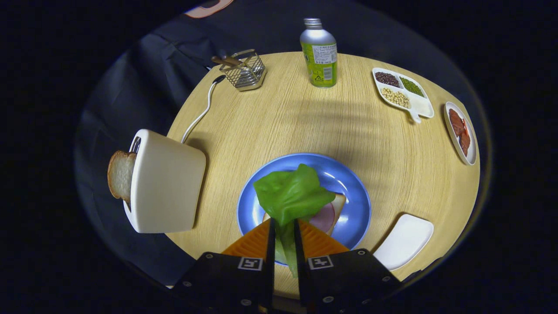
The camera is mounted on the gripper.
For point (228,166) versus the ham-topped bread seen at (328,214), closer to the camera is the ham-topped bread seen at (328,214).
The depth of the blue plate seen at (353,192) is 19 centimeters.
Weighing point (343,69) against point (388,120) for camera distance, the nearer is point (388,120).
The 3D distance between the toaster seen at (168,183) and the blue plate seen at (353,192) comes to 31 centimeters.
